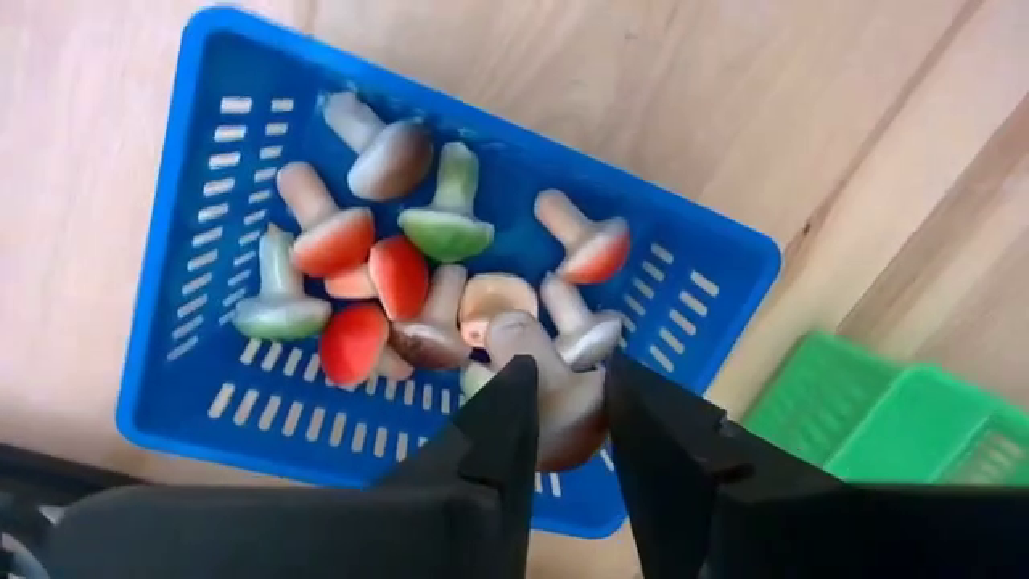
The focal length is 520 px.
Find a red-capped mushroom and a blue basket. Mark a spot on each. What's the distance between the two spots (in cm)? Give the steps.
Red-capped mushroom: at (595, 240), depth ≈ 16.2 cm
Blue basket: at (230, 402), depth ≈ 15.5 cm
Offset across the image ≈ 12.0 cm
Depth offset = 16.2 − 15.5 = 0.7 cm
Straight-line distance = √(offset across the image² + depth offset²) = √(12.0² + 0.7²) = 12.0 cm
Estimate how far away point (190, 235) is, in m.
0.126
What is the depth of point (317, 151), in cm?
16.6
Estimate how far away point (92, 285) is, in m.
0.172
